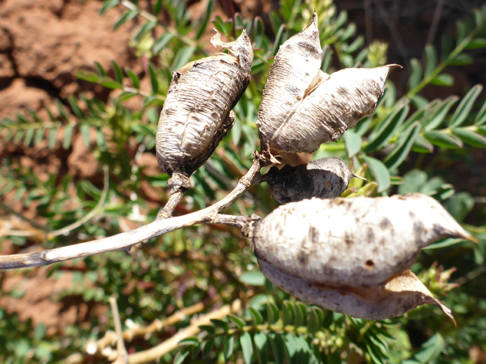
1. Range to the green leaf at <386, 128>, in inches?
I'd estimate 3.8 inches.
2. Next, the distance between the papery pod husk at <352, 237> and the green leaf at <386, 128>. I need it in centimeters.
My estimate is 4.9 centimeters.
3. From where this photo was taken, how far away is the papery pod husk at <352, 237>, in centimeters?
Around 5.5 centimeters.
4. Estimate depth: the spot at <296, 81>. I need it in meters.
Somewhere near 0.063 meters.
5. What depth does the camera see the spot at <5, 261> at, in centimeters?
The camera is 5.8 centimeters from the spot at <5, 261>.
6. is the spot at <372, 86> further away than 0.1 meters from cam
no
